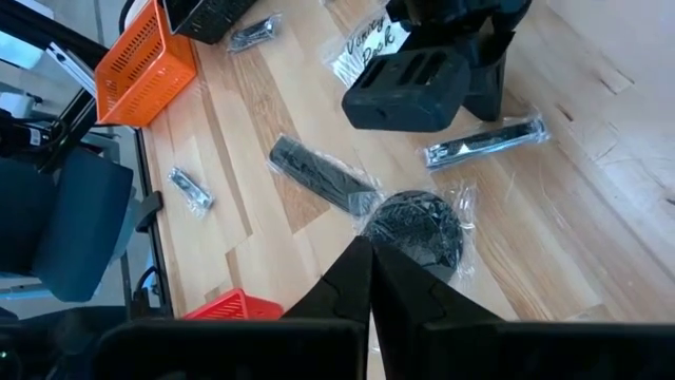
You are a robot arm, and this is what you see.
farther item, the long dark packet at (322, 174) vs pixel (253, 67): pixel (253, 67)
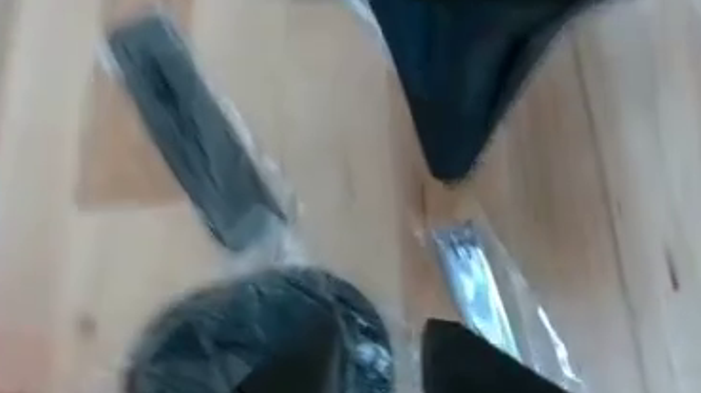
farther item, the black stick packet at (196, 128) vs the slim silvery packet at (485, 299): the black stick packet
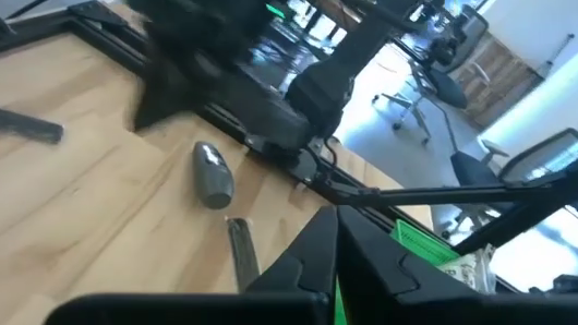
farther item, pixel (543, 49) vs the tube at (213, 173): pixel (543, 49)
